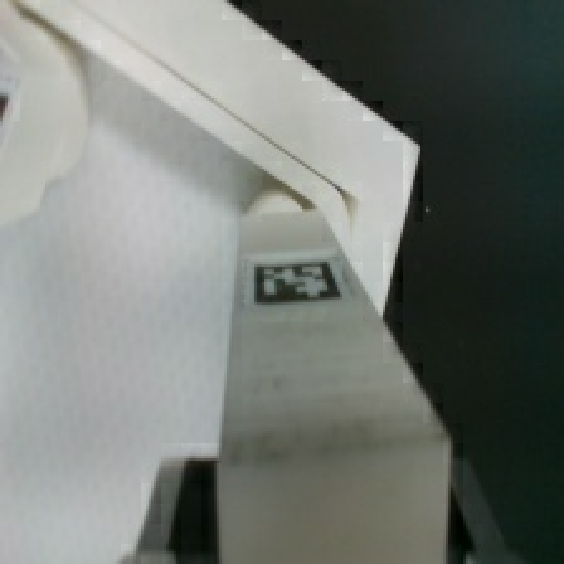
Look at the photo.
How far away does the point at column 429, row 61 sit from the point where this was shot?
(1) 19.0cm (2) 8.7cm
1
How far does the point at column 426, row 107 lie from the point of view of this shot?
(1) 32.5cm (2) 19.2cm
2
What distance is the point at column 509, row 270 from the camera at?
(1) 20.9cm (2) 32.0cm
1
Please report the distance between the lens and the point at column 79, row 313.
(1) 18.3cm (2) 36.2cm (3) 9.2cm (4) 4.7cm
1
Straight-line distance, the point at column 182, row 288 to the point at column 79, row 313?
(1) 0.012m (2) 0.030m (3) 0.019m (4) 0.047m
4
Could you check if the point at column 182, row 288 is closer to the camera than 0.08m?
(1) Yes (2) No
2
